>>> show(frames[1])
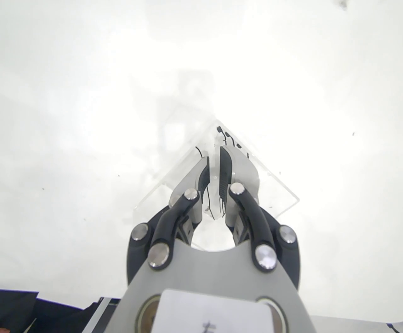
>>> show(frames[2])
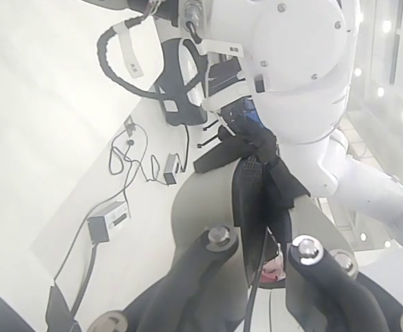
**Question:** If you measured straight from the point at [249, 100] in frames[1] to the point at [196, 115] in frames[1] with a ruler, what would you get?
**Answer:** Best guess: 4.7 cm.

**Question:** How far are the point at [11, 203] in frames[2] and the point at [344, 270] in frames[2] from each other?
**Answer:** 33.4 cm

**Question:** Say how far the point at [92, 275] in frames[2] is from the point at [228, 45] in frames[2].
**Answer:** That's roughly 154.7 cm.

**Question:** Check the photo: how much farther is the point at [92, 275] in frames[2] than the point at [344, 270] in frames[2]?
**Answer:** Around 150.0 cm deeper.

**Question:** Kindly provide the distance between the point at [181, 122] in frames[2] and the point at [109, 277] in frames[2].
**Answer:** Roughly 141.5 cm in a straight line.

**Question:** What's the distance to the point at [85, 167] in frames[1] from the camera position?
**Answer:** Roughly 13.3 cm from the viewpoint.

